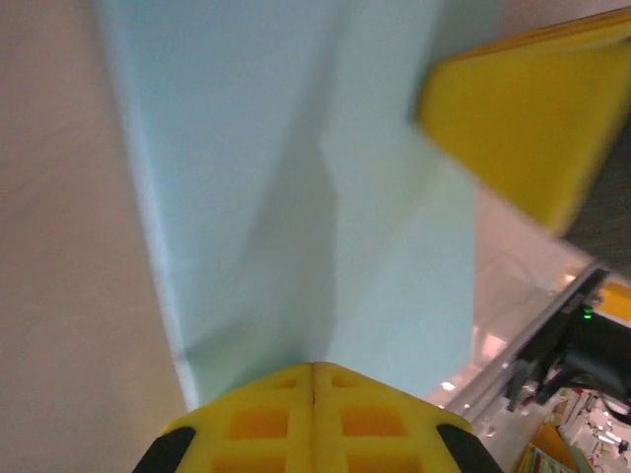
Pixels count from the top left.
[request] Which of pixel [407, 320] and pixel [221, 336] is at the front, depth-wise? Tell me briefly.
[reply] That's pixel [221, 336].
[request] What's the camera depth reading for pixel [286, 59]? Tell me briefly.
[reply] Roughly 6 cm.
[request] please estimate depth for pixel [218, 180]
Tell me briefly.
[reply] It's roughly 6 cm from the lens.
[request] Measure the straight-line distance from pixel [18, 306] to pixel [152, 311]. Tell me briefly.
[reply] I'd say 2 cm.
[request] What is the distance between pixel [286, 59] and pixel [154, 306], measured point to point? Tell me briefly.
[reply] My estimate is 5 cm.
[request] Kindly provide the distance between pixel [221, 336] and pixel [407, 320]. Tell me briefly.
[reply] They're about 8 cm apart.
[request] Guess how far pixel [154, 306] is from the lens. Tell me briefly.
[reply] Roughly 6 cm from the viewpoint.
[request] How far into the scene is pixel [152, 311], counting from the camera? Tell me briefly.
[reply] Roughly 6 cm.
